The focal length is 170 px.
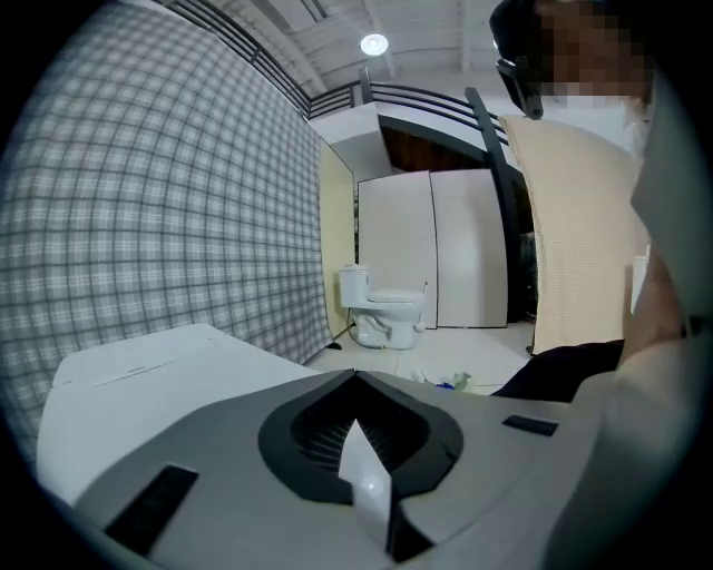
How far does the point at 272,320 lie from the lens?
0.749 meters

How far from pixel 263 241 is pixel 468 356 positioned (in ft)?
4.595

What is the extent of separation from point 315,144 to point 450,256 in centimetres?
159.7

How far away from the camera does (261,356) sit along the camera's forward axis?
0.263 metres

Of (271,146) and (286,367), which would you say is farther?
(271,146)

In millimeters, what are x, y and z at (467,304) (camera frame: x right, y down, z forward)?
(1098, 224, 1506)

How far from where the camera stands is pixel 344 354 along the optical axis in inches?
46.62

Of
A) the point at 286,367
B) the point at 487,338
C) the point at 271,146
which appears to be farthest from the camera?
the point at 487,338

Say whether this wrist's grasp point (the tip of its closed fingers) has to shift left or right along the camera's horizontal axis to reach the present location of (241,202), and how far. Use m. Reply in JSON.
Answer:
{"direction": "left", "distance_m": 0.486}

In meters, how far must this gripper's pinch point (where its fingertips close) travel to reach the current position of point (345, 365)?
1.048

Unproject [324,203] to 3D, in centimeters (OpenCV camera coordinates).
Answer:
(-25.8, -62.3, 123.7)

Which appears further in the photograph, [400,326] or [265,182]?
[400,326]

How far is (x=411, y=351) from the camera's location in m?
1.173

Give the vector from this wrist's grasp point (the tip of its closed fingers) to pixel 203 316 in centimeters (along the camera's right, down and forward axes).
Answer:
(-51.9, 6.1, 32.6)

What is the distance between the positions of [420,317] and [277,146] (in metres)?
1.829

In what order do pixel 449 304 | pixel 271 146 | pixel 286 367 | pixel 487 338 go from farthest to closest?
pixel 449 304
pixel 487 338
pixel 271 146
pixel 286 367

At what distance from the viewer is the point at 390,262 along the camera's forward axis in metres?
1.818

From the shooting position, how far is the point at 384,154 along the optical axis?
2252 millimetres

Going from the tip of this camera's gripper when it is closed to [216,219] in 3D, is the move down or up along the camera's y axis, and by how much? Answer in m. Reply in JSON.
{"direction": "up", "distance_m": 0.278}

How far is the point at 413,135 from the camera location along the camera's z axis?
5.957 ft

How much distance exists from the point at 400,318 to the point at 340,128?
103.29 inches

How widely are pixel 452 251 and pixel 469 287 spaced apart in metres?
0.409

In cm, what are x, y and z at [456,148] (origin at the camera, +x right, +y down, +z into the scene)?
(124.3, -169.1, 160.8)

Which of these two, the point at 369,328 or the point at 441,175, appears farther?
the point at 441,175

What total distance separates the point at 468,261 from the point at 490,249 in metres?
0.267

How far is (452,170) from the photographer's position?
5.075 feet

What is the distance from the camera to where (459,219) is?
1.546 metres
